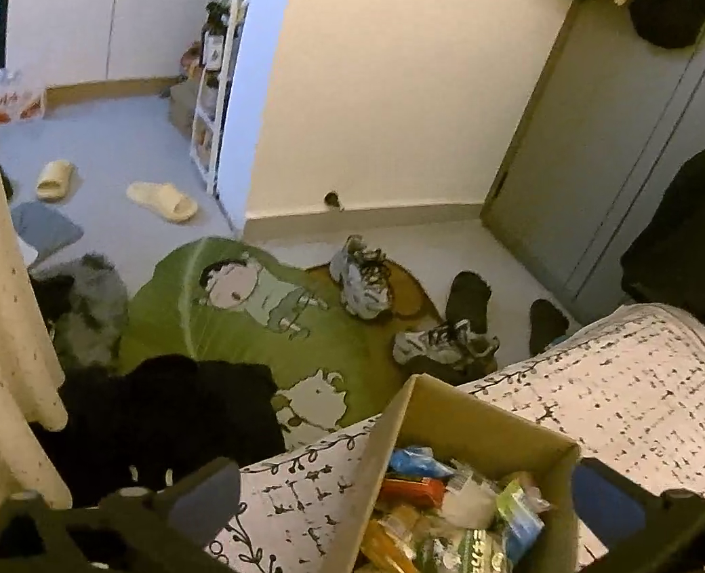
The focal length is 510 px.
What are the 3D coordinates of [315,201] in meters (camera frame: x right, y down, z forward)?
(-0.109, -0.245, 1.447)

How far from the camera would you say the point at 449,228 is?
1.71m

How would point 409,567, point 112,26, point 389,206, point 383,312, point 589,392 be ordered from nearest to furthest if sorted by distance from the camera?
point 409,567 < point 589,392 < point 383,312 < point 389,206 < point 112,26

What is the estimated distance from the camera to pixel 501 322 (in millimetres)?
1382

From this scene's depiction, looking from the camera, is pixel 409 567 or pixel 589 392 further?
pixel 589 392

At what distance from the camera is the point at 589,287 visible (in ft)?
4.81

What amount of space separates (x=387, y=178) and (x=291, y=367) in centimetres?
71.3

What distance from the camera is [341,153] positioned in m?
1.38

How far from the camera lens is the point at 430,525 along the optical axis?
31.2 cm

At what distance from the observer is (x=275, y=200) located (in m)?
1.38

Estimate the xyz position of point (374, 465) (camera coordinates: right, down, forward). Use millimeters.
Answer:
(14, 123, 335)

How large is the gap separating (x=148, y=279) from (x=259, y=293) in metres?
0.28

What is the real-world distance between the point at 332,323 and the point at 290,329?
0.345 ft

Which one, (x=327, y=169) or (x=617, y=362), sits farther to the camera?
(x=327, y=169)

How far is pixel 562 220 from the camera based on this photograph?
1531 mm

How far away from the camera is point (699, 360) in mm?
638

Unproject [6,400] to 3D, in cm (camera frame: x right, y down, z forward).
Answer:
(-34.6, 9.9, 40.4)

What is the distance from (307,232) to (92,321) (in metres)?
0.67

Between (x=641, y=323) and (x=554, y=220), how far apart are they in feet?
3.11

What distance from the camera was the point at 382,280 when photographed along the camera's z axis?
4.071ft

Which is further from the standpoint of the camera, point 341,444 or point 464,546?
point 341,444

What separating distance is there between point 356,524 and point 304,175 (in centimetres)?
117.6

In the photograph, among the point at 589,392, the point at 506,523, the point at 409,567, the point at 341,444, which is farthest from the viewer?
the point at 589,392
